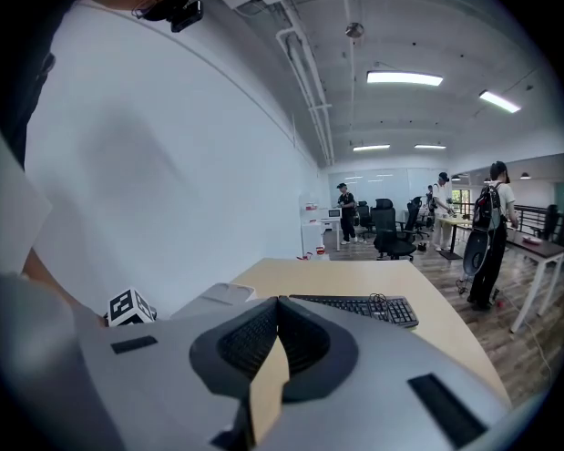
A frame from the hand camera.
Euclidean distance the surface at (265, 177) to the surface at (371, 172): 475 cm.
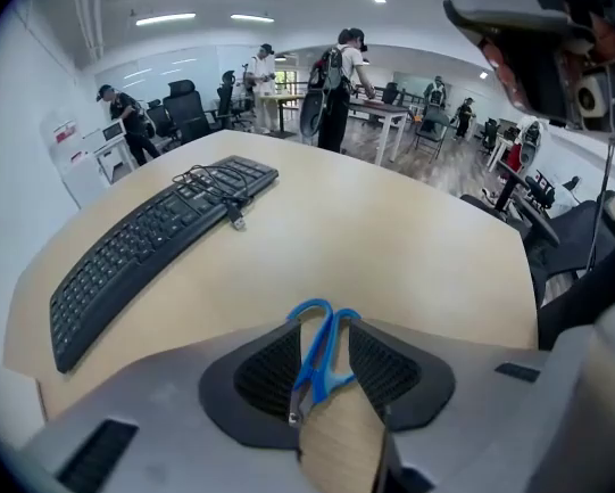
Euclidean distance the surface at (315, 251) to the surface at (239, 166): 22 cm.
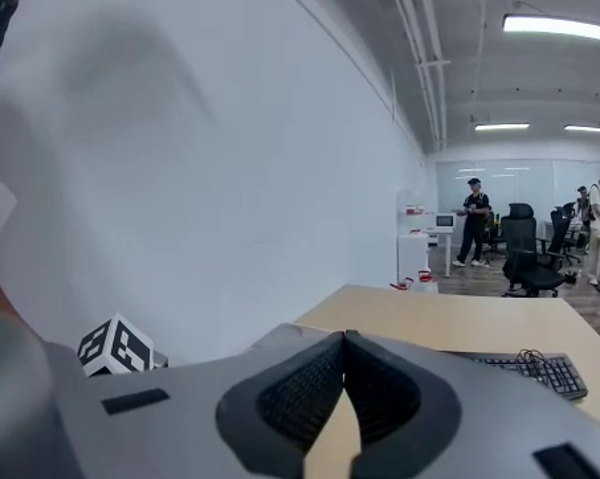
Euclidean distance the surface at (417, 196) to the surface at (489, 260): 282 cm.
